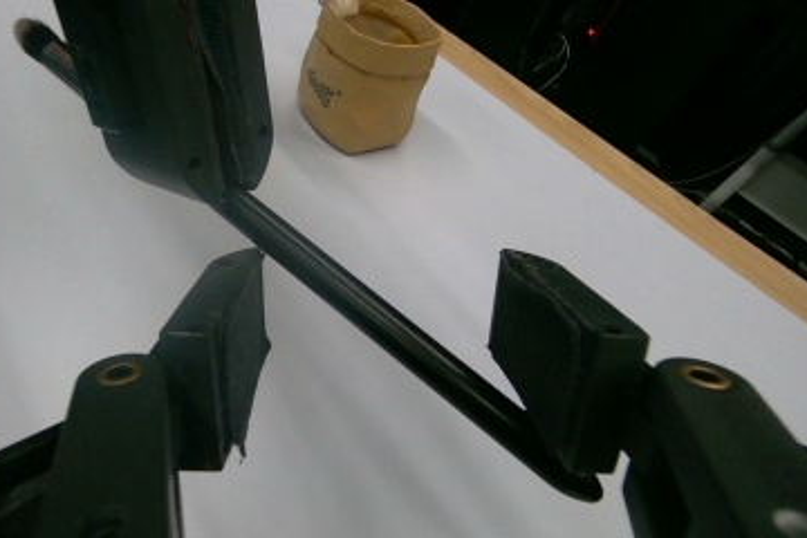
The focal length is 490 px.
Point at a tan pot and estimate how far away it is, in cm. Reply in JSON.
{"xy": [373, 50], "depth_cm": 26.8}
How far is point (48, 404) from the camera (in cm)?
18.0
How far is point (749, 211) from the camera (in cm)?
160.0
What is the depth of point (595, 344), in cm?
7.0
